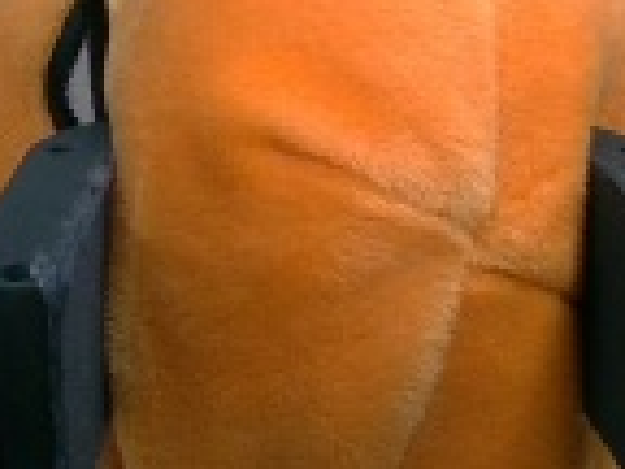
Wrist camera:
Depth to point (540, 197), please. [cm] 8.8 centimetres.
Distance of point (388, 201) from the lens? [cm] 8.1 centimetres.
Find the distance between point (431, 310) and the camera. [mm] 83 millimetres.
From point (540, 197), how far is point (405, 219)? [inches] 0.6 inches.
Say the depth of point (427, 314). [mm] 82 millimetres.
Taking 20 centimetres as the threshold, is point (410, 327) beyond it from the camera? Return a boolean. False
